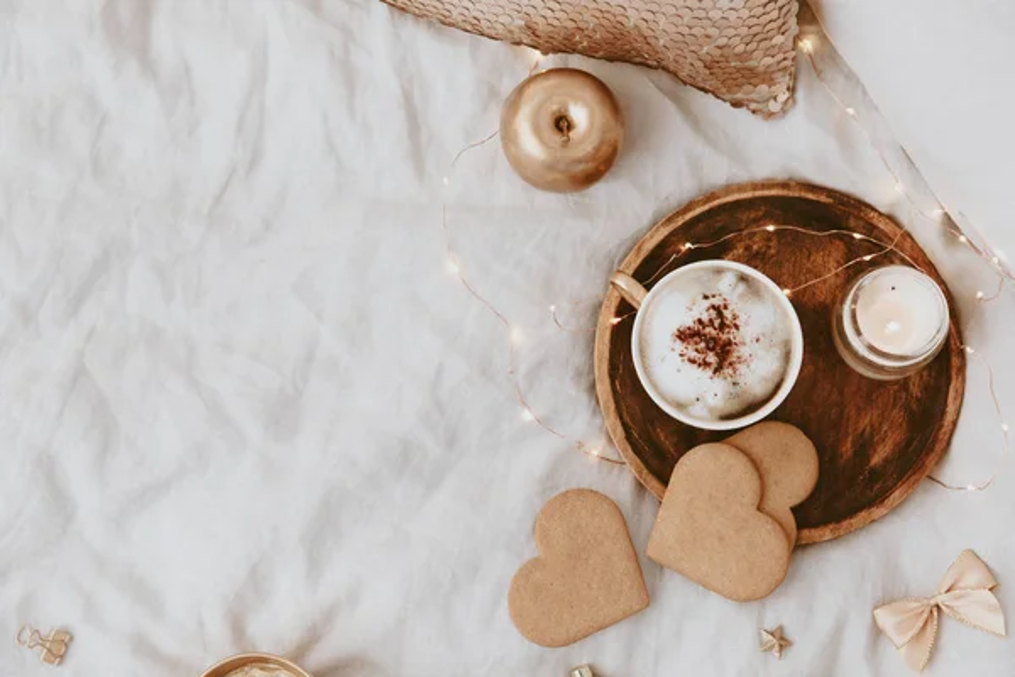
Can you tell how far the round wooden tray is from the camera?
93.3 cm

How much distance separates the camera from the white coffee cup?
91.9 cm

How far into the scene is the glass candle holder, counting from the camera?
92.0 cm

